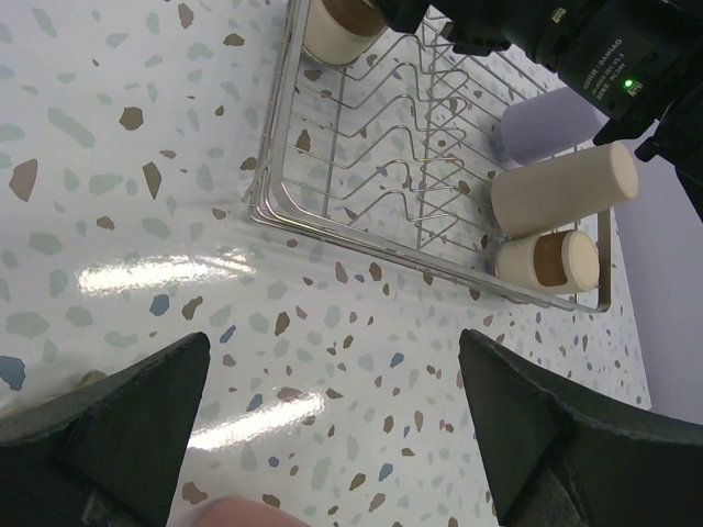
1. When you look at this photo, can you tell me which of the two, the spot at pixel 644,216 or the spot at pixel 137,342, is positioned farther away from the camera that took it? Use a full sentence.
In this photo, of the spot at pixel 644,216 and the spot at pixel 137,342, the more distant one is the spot at pixel 644,216.
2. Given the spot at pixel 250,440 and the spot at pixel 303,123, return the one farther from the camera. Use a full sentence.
Ranking the spot at pixel 250,440 and the spot at pixel 303,123 by depth, the farther comes out as the spot at pixel 303,123.
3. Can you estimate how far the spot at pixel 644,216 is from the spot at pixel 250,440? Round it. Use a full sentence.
The actual distance between the spot at pixel 250,440 and the spot at pixel 644,216 is close to 75 centimeters.
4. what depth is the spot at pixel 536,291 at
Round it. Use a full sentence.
The distance between the lens and the spot at pixel 536,291 is 45 centimeters.
